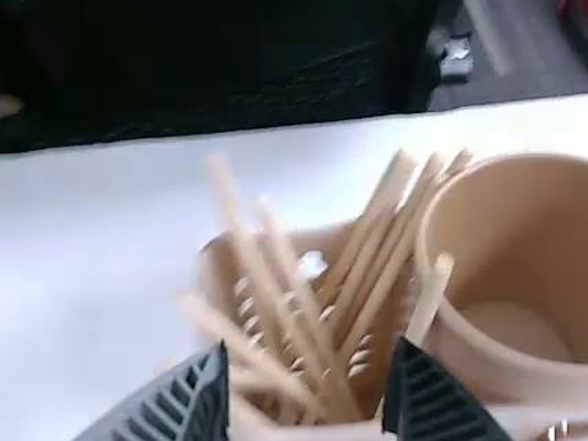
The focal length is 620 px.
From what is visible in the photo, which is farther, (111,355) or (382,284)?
(111,355)

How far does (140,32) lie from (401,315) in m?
0.466

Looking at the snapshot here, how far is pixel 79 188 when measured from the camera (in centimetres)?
41.6

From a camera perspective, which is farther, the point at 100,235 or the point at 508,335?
the point at 100,235

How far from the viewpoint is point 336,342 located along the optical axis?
237 millimetres

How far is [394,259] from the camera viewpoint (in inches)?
8.15

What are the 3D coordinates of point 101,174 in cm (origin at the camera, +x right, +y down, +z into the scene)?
(-13.1, -3.1, 42.2)

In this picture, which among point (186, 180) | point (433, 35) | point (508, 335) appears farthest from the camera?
point (433, 35)

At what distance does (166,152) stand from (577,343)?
29.0 centimetres

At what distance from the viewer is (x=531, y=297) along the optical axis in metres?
0.245

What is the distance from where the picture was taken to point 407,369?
4.65 inches

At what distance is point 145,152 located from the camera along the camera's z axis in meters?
0.430

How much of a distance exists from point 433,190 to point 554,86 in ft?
5.066

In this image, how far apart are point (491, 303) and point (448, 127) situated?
0.645 feet

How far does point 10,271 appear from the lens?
15.11 inches

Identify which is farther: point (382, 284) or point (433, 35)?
point (433, 35)

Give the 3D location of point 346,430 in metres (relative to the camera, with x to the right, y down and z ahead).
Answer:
(0.015, 0.062, 0.182)

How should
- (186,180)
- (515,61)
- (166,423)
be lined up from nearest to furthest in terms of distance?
(166,423) → (186,180) → (515,61)

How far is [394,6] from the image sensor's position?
594mm

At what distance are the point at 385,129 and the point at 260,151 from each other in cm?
8.6

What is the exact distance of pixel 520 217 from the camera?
0.219 metres

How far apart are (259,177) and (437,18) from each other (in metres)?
0.290

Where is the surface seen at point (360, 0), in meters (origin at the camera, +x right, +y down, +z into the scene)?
(0.060, -0.199, 0.581)
